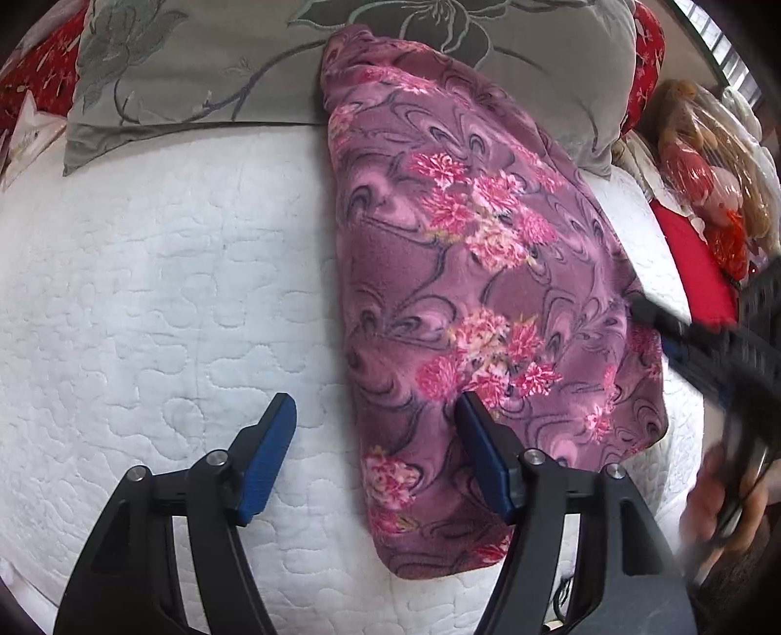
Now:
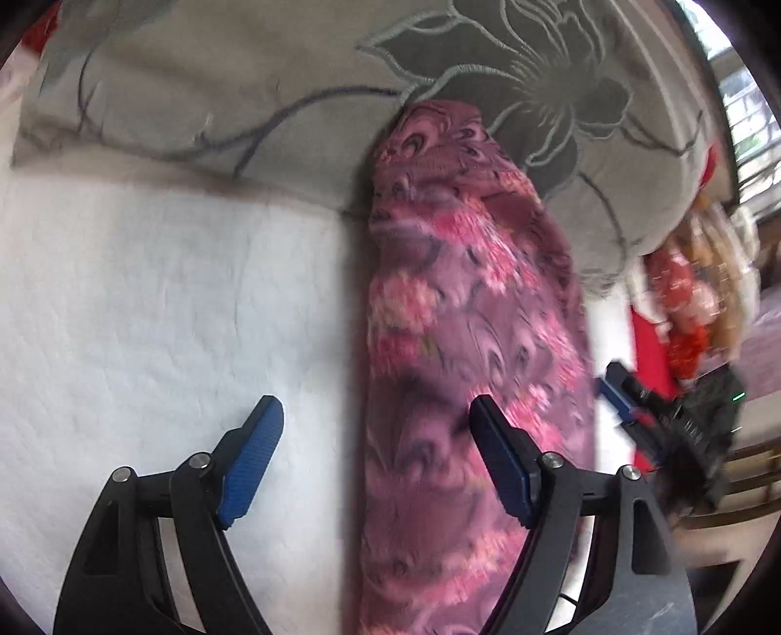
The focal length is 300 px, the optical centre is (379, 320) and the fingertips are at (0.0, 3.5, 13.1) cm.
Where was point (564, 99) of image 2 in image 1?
[447, 0]
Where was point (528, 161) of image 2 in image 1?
[441, 50]
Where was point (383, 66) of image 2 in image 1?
[309, 29]
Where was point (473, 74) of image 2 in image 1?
[369, 9]
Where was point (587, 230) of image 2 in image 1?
[535, 94]
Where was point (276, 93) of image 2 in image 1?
[247, 66]
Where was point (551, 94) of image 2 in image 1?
[435, 1]
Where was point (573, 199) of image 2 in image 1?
[502, 69]
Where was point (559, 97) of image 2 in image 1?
[443, 1]
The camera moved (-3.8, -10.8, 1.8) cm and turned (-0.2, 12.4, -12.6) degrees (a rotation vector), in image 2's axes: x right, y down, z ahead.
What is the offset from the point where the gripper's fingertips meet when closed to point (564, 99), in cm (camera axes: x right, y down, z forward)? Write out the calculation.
In image 1: (447, 0)
Lens distortion: too large to triangulate
Estimated depth ~ 13.1 cm
Right of the camera ~ 12.5 cm
Down from the camera ~ -14.9 cm
Offset = (right, down, depth) - fingertips = (12.5, -14.9, 13.1) - (0.0, 3.5, 13.1) = (12.5, -18.4, 0.0) cm
Between the fingers? no
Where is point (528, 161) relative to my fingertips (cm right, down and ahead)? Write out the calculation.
In image 1: (441, 50)
Lens distortion: too large to triangulate
Estimated depth ~ 17.6 cm
Right of the camera ~ 10.9 cm
Down from the camera ~ -11.6 cm
Offset = (right, down, depth) - fingertips = (10.9, -11.6, 17.6) - (0.0, 3.5, 13.1) = (10.9, -15.1, 4.5) cm
Between the fingers? no
